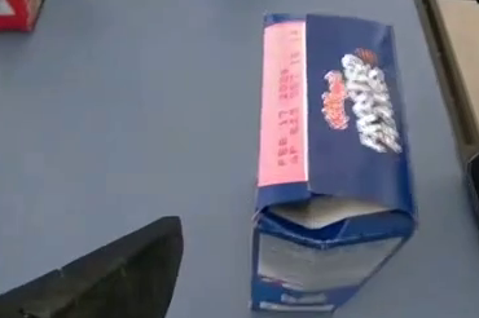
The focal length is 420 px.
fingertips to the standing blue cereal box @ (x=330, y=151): 22 mm
